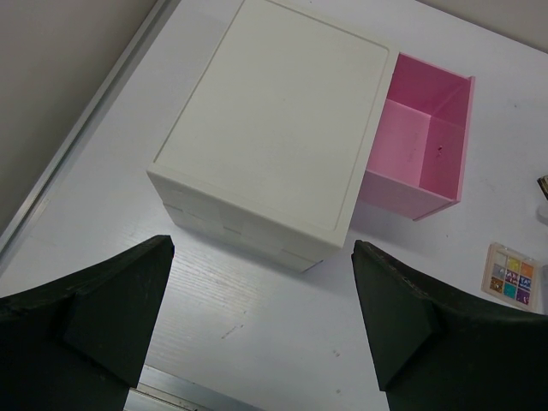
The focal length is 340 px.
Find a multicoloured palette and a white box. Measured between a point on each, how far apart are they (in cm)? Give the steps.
Multicoloured palette: pixel (513, 274), depth ≈ 45.4 cm
White box: pixel (274, 128), depth ≈ 29.1 cm
Gap in the image plane ≈ 36.3 cm
Depth gap = 45.4 − 29.1 = 16.3 cm
Distance = √(gap in the image plane² + depth gap²) = √(36.3² + 16.3²) = 39.8 cm
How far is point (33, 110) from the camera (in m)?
0.417
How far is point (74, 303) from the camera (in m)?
0.078
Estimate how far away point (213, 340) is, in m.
0.383
